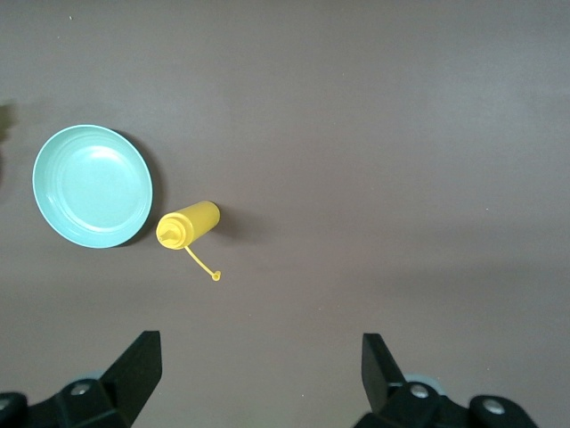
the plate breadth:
20.1 centimeters
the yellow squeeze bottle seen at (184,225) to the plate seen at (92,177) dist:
25.1 centimeters
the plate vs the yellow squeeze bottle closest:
the yellow squeeze bottle
